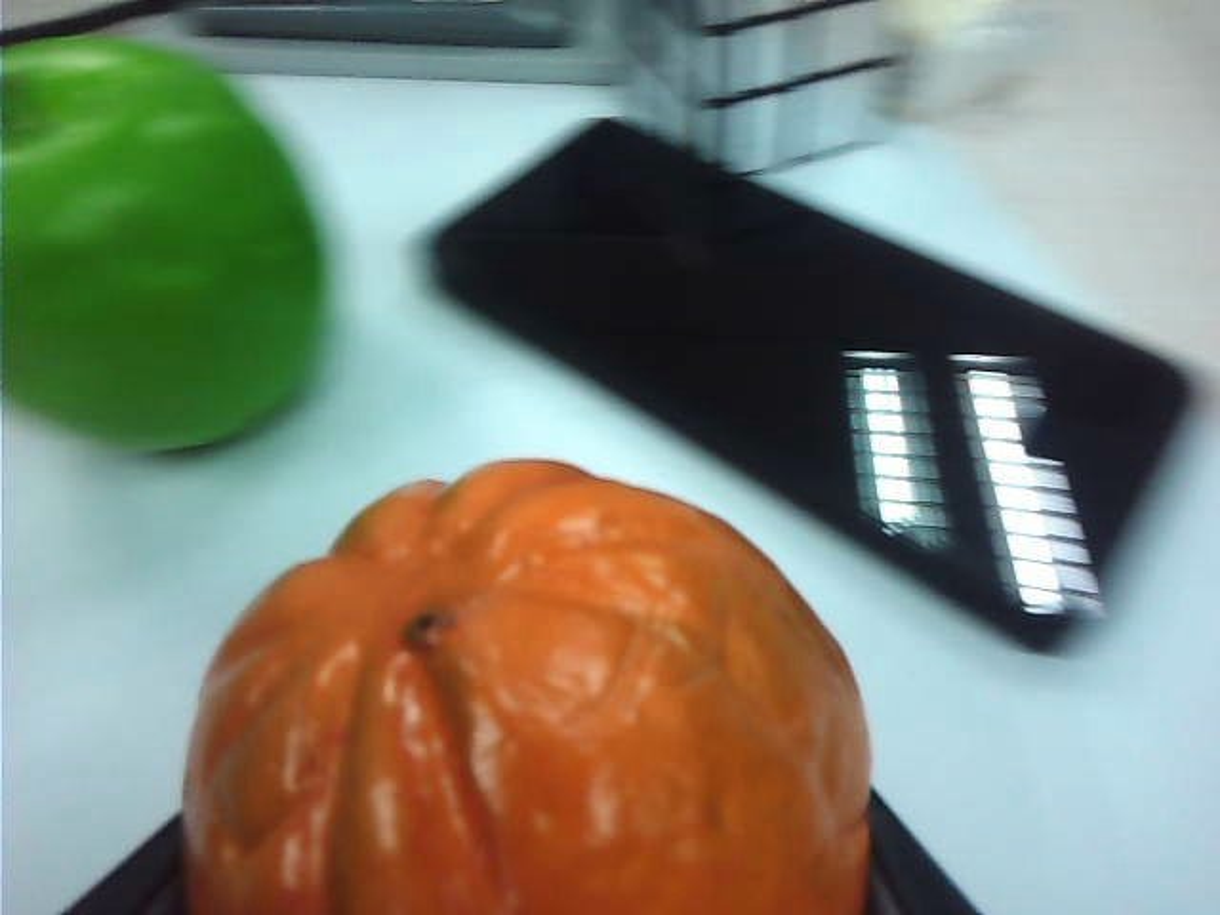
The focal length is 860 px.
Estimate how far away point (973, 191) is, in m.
0.242
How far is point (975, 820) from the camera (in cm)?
13.9
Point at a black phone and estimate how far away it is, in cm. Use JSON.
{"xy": [820, 372], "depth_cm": 18.5}
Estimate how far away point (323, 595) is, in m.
0.088
